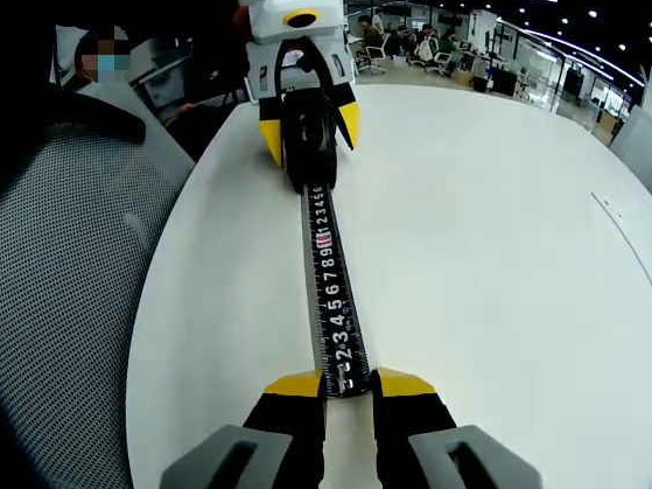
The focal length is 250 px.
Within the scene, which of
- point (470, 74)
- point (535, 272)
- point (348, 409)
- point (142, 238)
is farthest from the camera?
point (470, 74)

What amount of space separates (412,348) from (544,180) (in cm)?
30.0

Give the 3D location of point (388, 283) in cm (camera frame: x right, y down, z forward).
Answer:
(4.1, 2.5, 15.6)

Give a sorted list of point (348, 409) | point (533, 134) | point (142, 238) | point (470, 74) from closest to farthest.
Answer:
point (348, 409) < point (142, 238) < point (533, 134) < point (470, 74)

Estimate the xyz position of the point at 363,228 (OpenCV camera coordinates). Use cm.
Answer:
(2.9, -1.3, 19.0)

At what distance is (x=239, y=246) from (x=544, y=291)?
0.807 feet

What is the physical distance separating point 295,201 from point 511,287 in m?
0.193

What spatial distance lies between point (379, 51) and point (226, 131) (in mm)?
4409

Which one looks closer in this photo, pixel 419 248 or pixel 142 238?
pixel 419 248

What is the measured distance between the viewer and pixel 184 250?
0.641ft

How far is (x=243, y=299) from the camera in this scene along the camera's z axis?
0.159 metres

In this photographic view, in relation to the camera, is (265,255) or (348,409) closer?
(348,409)

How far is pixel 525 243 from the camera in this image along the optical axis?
0.540 feet

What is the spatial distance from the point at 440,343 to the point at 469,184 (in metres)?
0.173

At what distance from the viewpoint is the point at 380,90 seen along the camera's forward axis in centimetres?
46.1

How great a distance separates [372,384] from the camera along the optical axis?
0.098m

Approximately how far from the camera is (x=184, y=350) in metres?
0.136

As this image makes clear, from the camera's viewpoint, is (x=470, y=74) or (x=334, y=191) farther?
(x=470, y=74)

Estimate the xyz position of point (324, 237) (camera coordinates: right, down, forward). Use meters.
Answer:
(-0.001, -0.005, 0.173)

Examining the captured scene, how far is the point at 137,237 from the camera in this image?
0.210 metres

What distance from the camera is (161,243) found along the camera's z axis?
0.207m

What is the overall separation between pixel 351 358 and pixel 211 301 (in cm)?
10.6

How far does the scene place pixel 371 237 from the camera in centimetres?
18.3
